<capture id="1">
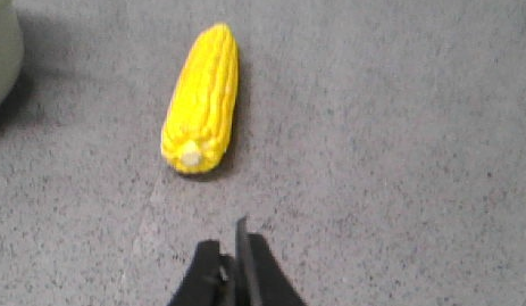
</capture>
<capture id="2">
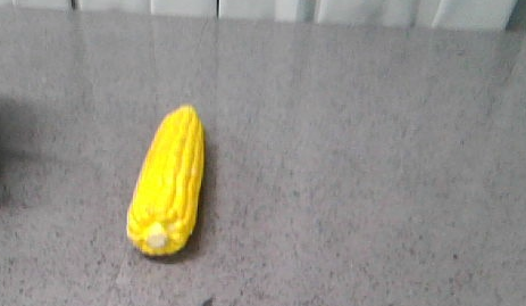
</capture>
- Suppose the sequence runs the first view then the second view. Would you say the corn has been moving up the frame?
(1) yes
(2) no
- (2)
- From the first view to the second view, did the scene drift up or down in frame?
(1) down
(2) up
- (1)
